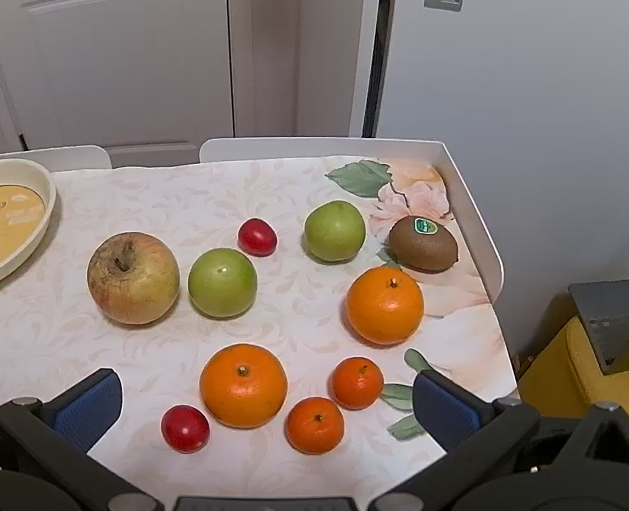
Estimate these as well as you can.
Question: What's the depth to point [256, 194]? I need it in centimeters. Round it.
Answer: Around 46cm.

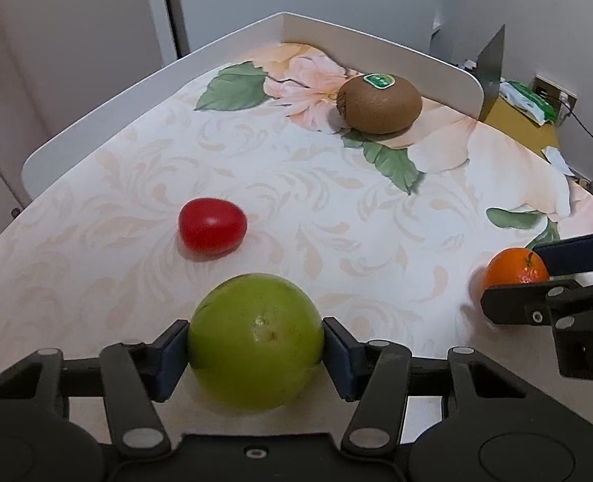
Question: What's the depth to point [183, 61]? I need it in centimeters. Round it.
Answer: Around 26cm.

